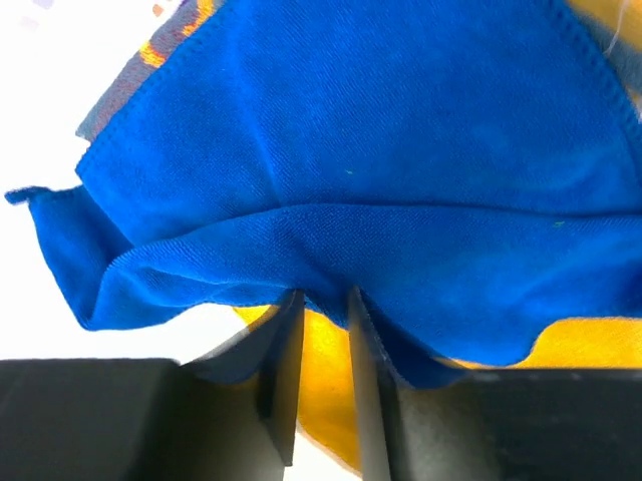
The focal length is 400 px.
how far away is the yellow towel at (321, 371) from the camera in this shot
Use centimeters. 20.1 cm
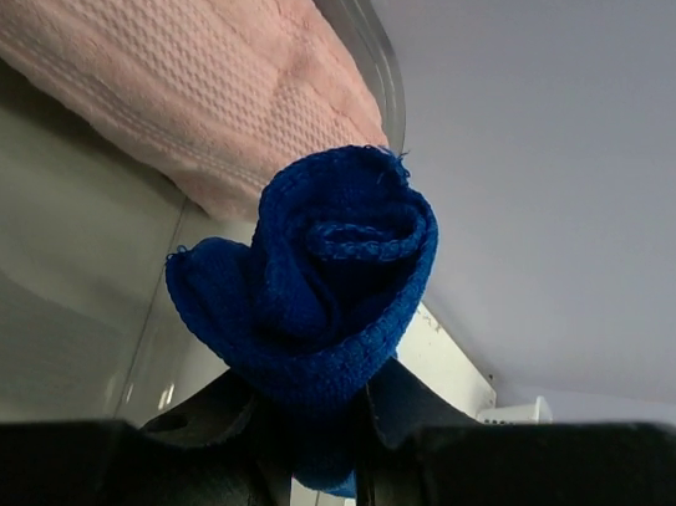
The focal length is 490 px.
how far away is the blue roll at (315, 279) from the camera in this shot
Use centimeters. 9.6 cm
